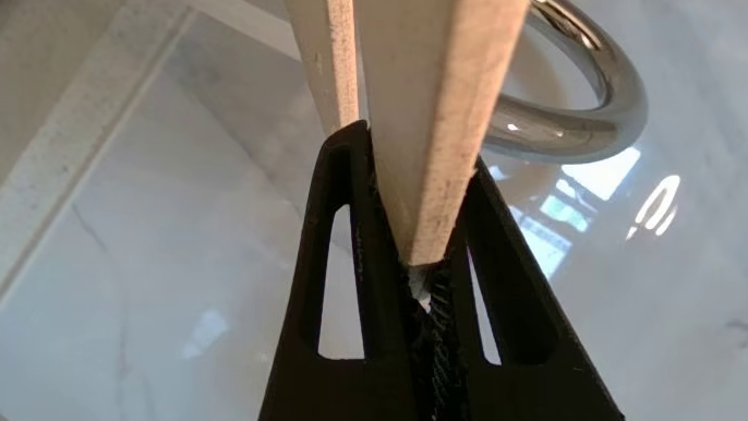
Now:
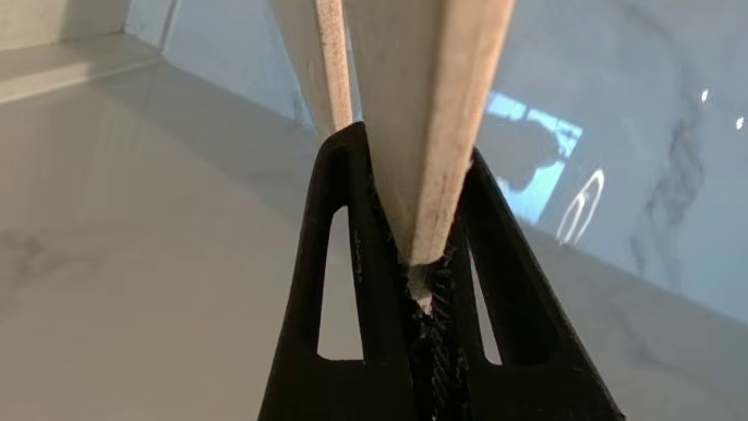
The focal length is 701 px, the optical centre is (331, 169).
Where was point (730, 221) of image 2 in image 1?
out of view
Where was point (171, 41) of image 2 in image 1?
out of view
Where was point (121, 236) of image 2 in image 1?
out of view
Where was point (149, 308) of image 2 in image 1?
out of view
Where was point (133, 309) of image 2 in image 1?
out of view
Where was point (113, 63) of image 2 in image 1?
out of view
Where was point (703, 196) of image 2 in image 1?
out of view
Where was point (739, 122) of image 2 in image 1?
out of view
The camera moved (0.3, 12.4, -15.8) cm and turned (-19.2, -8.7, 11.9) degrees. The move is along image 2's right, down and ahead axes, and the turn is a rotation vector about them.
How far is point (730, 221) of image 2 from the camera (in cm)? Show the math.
Same point in image 1: out of view, so can't triangulate
Depth ≈ 61.5 cm
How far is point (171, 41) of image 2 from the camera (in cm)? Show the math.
Same point in image 1: out of view, so can't triangulate
Depth ≈ 70.0 cm
